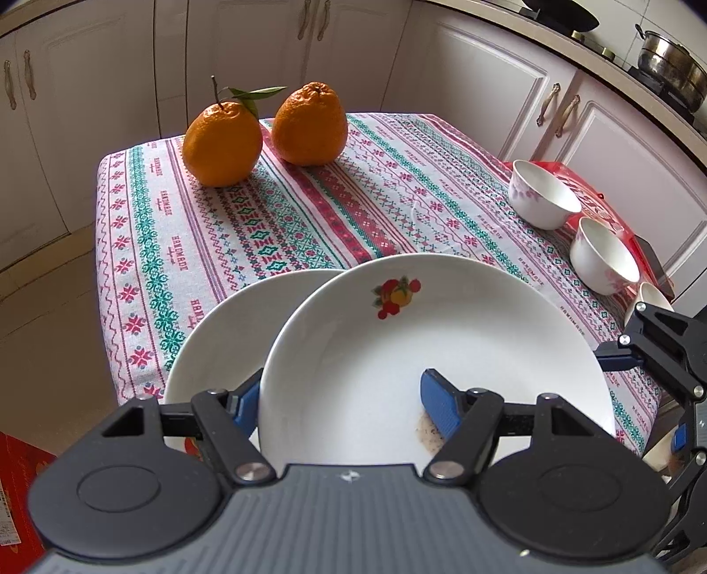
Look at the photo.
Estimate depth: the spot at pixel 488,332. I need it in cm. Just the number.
17.0
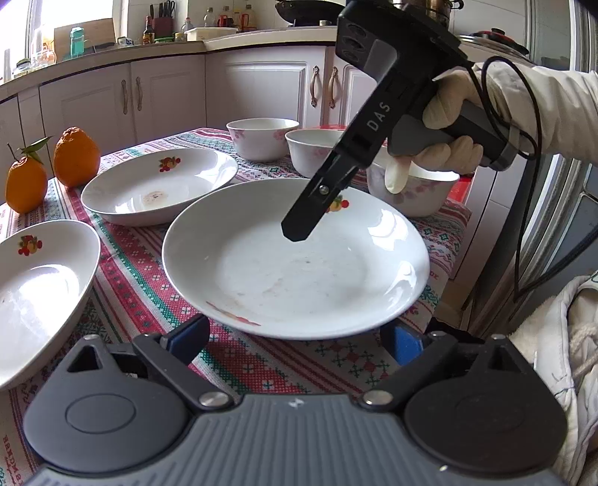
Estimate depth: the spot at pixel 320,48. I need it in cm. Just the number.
71.3
